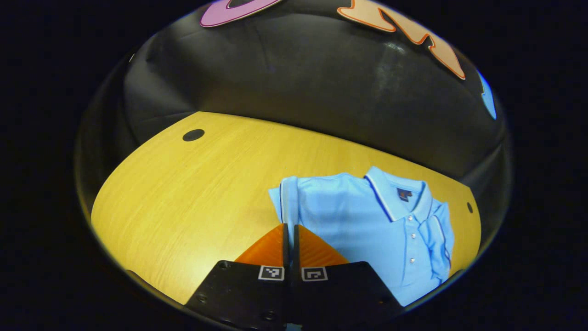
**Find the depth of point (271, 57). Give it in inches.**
7.8 inches

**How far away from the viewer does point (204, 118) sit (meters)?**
0.327 meters

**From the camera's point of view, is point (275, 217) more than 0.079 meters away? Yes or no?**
Yes

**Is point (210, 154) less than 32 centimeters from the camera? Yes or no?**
Yes

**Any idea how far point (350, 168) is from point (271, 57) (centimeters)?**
27.8 centimeters

